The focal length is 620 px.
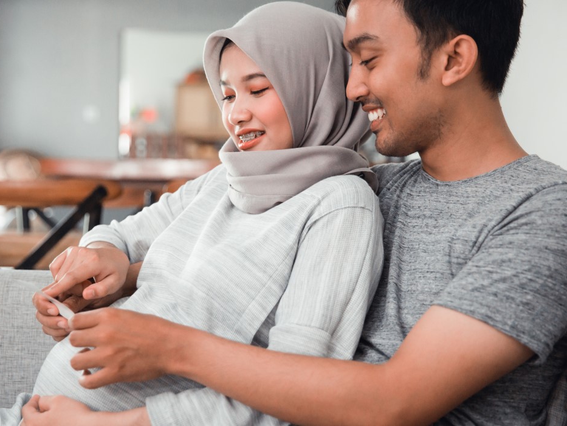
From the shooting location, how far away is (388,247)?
3.61ft

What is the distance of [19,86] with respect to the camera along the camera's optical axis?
8.03m

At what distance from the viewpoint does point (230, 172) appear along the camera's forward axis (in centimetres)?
117

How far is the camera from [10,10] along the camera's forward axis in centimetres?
797

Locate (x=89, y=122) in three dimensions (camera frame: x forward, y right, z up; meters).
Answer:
(8.11, -2.56, 1.20)

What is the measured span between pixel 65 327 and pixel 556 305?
765mm

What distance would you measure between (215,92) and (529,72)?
139 centimetres

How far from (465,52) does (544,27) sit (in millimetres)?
1315

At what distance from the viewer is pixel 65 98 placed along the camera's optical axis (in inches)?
319

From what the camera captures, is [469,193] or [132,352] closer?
[132,352]

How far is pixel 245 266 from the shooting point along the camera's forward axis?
1.00 m

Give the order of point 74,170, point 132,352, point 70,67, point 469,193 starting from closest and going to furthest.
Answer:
point 132,352
point 469,193
point 74,170
point 70,67

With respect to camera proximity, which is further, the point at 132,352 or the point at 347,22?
the point at 347,22

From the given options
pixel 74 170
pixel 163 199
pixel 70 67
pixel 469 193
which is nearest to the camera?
pixel 469 193

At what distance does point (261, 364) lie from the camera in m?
0.86

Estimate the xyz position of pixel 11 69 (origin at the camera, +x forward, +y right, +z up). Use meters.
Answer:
(8.01, -3.54, 1.87)

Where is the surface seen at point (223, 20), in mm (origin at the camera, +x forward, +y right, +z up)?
(8188, -788, 2536)

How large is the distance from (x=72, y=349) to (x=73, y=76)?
25.4ft

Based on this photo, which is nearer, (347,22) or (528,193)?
(528,193)

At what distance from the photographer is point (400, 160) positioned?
617 cm

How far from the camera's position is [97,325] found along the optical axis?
2.81 feet

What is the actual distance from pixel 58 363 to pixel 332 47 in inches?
31.4

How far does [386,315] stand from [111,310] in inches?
17.6
